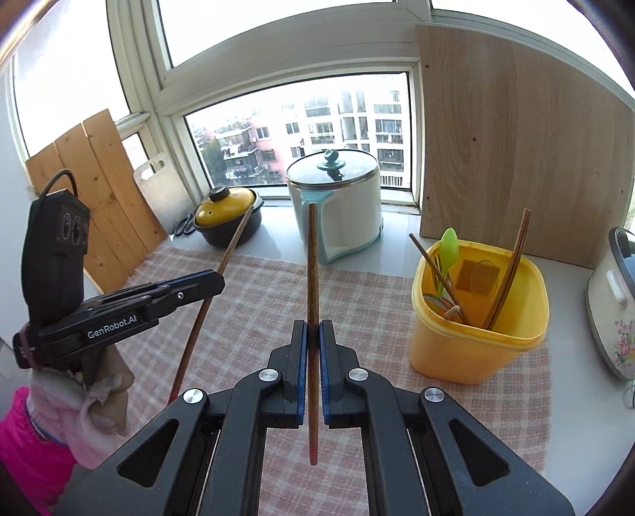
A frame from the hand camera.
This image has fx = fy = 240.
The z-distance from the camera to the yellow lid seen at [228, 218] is 0.477 m.
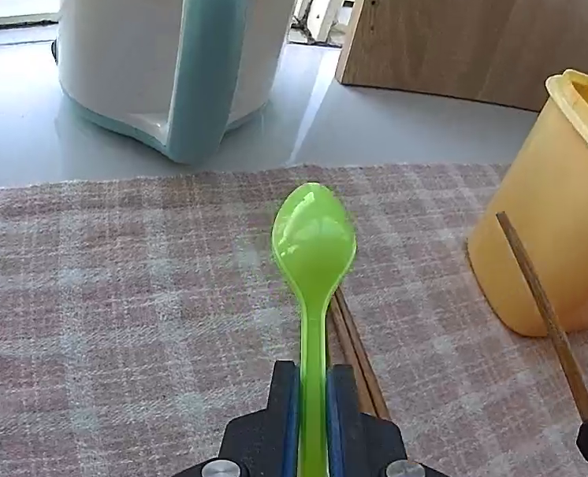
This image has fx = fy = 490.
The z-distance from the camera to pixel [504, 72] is 0.486 m.
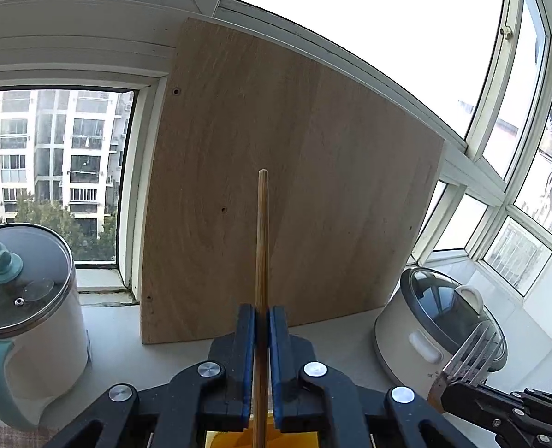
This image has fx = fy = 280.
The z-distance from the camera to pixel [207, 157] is 0.292 m.
